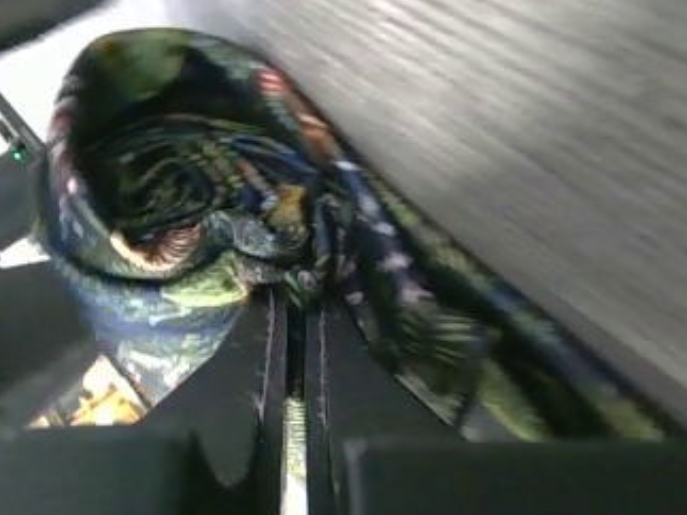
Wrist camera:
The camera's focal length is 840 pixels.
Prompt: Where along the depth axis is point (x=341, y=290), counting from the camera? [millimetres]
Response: 134 mm

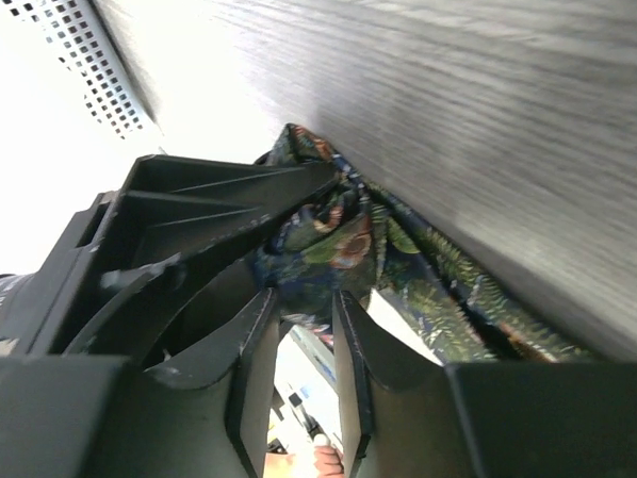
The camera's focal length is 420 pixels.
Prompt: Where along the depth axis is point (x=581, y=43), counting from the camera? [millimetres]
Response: 74 mm

